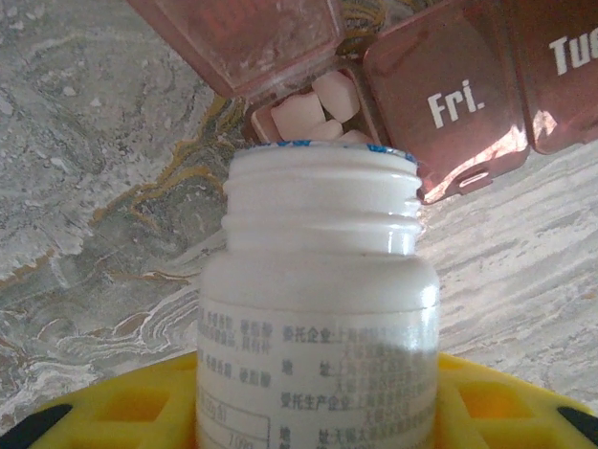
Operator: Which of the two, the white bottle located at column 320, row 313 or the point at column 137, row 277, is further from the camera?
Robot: point at column 137, row 277
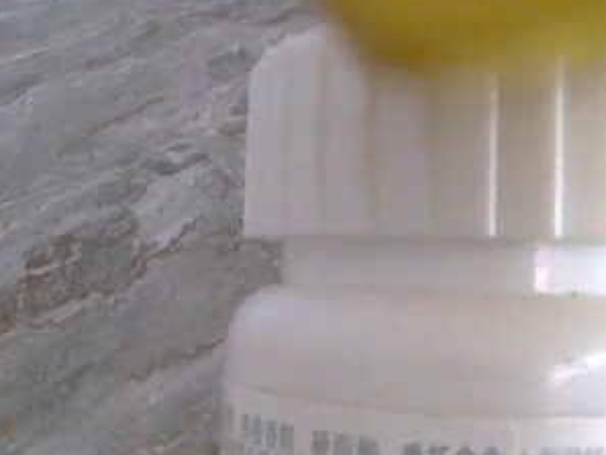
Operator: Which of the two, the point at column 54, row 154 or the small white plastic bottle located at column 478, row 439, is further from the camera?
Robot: point at column 54, row 154
